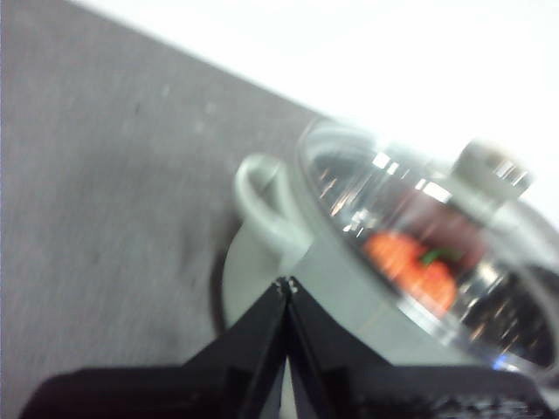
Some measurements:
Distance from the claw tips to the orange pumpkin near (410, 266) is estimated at 18.8 cm.
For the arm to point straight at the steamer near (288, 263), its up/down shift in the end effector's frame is 3.4 cm down.
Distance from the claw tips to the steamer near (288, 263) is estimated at 8.9 cm.
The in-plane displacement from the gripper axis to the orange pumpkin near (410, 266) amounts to 9.3 cm to the right and 7.1 cm down.
